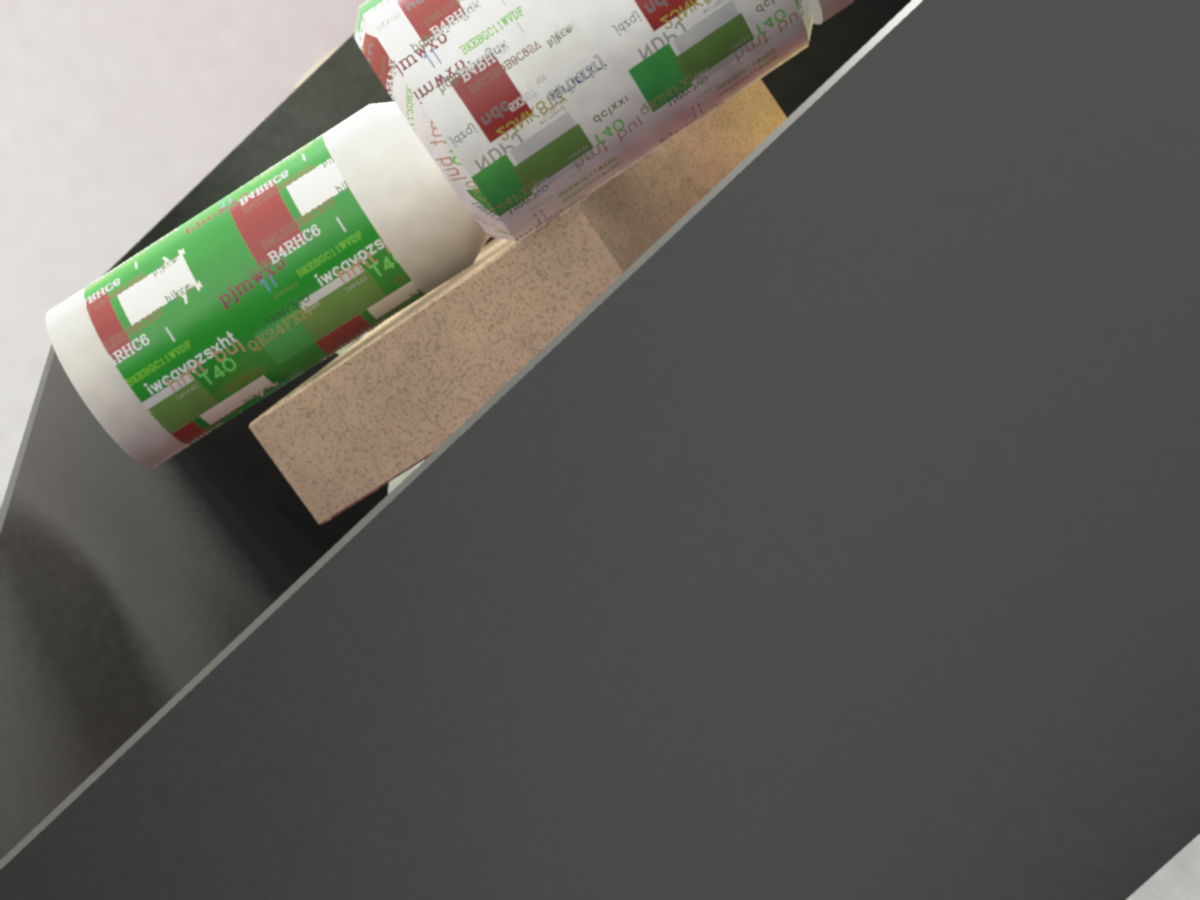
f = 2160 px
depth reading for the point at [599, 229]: 63.1 cm
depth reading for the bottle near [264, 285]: 69.2 cm
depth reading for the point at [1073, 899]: 44.4 cm
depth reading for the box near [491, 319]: 65.0 cm
